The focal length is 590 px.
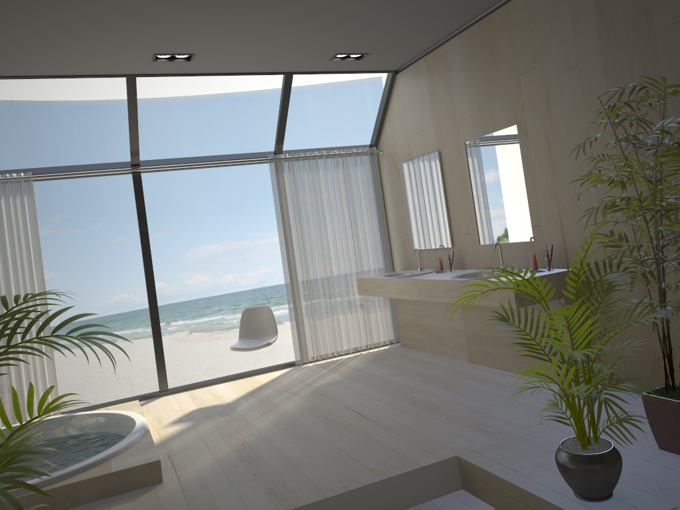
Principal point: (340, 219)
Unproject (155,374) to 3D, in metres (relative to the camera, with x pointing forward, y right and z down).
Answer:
(15.01, -4.71, 3.94)

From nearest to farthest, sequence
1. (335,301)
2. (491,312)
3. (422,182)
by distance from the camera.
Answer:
(491,312), (422,182), (335,301)

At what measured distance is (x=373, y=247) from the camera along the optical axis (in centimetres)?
617

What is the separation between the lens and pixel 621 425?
2.34 meters

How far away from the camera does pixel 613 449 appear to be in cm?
238

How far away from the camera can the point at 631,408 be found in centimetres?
338

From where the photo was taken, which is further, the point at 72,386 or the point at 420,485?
the point at 72,386

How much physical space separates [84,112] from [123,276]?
426 cm

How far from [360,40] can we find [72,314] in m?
12.3

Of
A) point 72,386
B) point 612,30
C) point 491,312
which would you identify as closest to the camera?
point 612,30

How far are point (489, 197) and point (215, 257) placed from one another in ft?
39.1

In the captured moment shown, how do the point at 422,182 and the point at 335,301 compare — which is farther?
the point at 335,301

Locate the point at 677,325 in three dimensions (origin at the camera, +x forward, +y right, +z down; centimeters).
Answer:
(330, 190, 60)

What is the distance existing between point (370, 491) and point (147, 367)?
526 inches

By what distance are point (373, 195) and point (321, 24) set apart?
229 cm

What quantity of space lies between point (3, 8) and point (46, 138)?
1225cm

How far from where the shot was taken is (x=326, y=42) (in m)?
4.68

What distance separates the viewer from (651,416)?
278cm

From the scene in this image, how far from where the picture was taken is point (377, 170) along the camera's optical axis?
6223 mm

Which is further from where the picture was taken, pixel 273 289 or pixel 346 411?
pixel 273 289

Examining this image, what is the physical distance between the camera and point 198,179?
1569 centimetres

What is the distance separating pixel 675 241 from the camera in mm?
2436

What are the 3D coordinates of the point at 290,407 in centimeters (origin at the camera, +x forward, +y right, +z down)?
(437, -37, 140)
